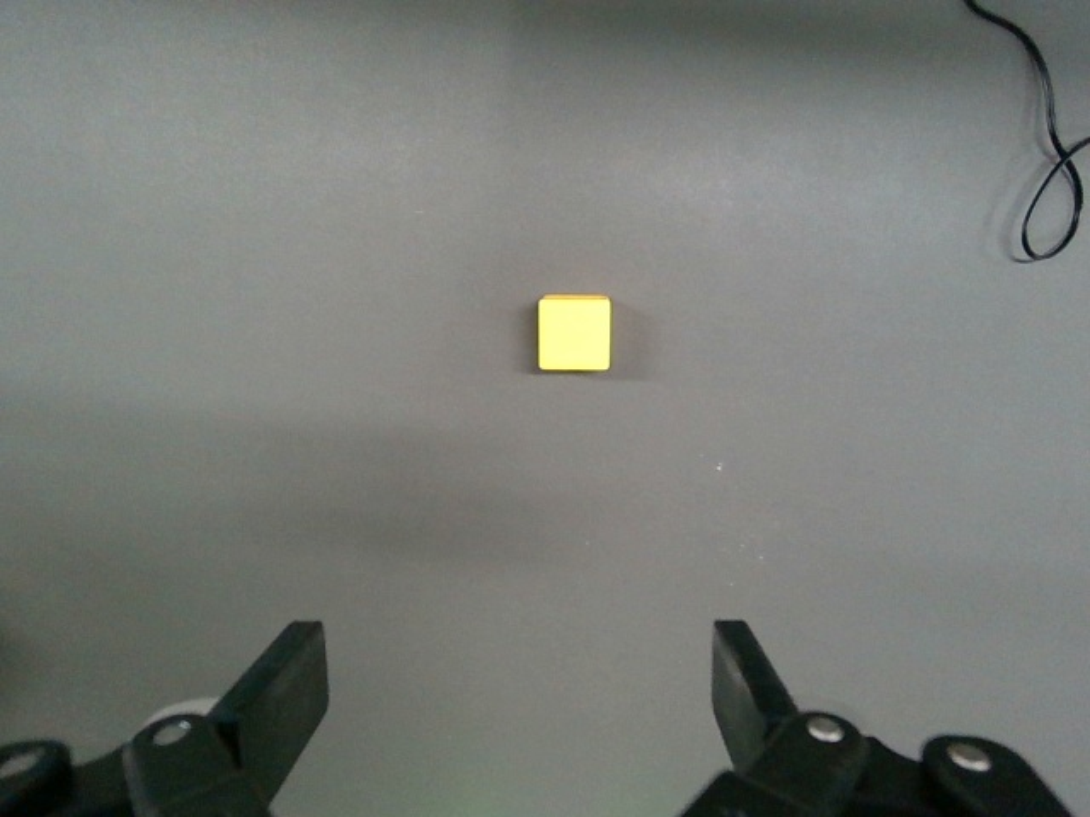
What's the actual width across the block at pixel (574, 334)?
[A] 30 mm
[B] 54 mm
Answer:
B
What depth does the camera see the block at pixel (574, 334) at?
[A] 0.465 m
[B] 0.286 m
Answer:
A
